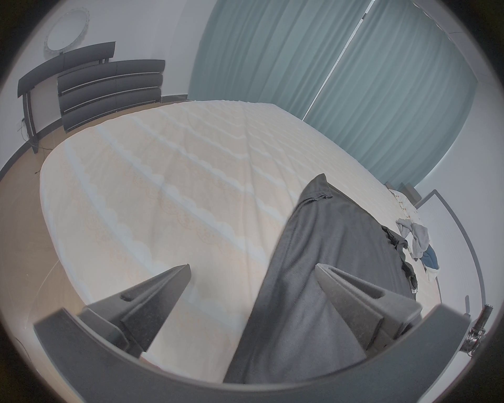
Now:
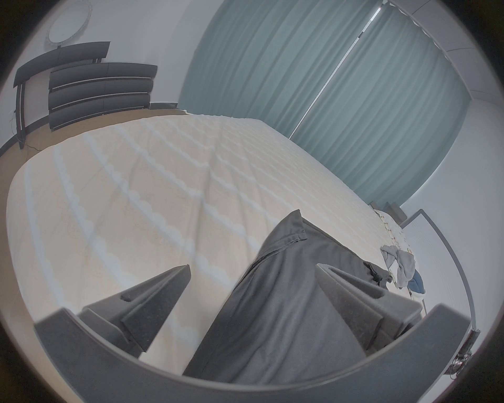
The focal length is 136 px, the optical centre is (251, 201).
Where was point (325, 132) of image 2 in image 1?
[337, 113]
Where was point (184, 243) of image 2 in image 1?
[243, 189]
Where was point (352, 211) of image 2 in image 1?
[368, 186]
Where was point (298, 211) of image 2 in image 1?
[323, 174]
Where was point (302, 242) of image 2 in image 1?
[329, 199]
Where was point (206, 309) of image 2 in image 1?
[269, 237]
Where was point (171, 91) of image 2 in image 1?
[180, 84]
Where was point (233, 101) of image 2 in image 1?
[244, 88]
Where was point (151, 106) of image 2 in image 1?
[163, 99]
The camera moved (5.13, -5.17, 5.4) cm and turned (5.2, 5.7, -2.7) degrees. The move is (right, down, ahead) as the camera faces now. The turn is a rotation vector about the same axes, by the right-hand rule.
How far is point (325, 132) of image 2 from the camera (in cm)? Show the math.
Match in image 1: (337, 113)
Lens distortion: too large to triangulate
Estimated depth ≈ 121.1 cm
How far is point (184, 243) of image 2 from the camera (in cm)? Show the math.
Match in image 1: (243, 189)
Lens distortion: too large to triangulate
Estimated depth ≈ 15.5 cm
